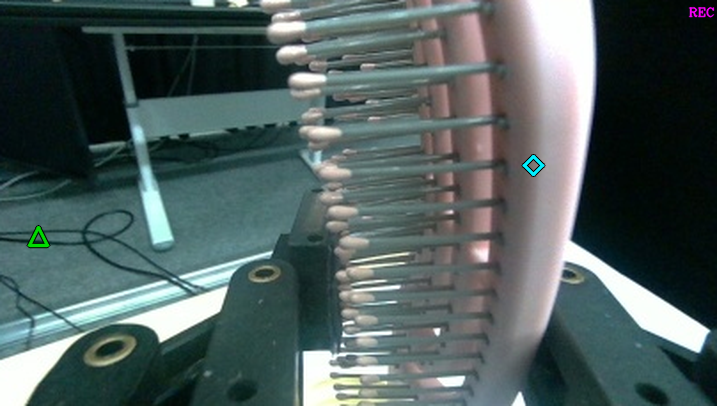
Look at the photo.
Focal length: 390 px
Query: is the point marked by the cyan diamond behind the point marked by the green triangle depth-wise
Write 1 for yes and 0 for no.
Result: 0
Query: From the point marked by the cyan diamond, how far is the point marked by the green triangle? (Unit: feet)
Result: 5.5
